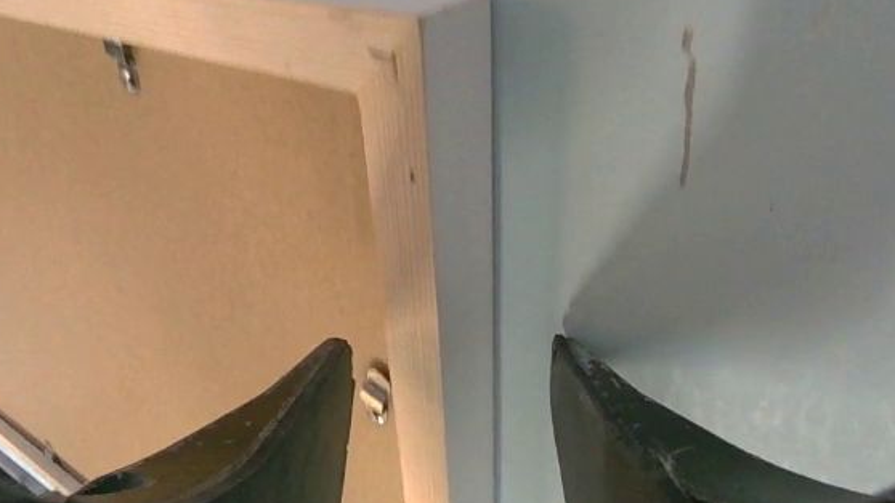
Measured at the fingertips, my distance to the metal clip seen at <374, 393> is 4 centimeters.
